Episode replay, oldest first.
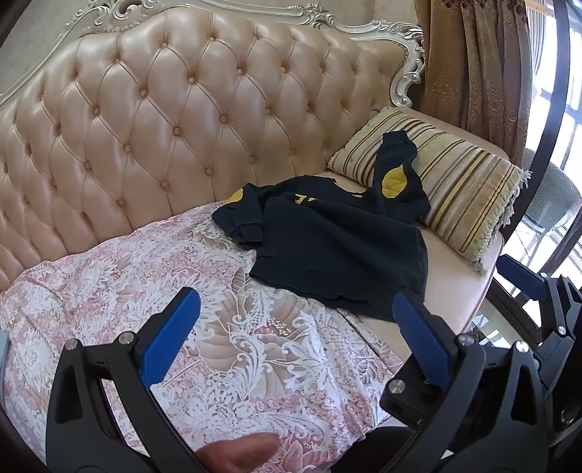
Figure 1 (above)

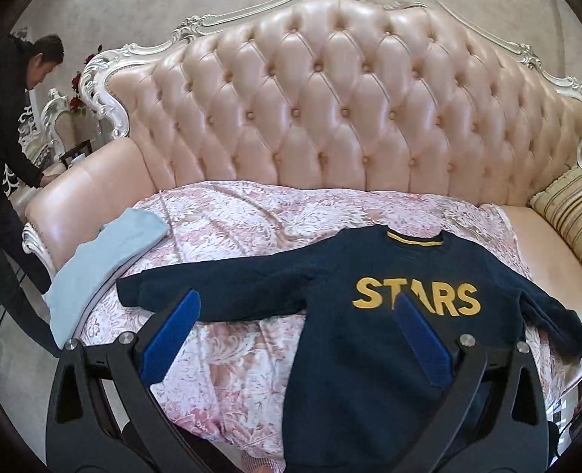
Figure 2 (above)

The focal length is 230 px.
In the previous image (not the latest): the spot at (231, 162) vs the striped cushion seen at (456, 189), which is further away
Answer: the spot at (231, 162)
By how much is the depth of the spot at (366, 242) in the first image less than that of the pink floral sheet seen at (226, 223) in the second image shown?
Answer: 113mm
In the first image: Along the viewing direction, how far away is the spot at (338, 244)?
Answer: roughly 391mm
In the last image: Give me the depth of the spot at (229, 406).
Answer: roughly 211mm
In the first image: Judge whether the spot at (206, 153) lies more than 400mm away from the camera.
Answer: yes
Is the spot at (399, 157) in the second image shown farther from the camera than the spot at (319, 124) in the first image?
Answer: no
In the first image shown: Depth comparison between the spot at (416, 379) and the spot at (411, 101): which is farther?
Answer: the spot at (411, 101)
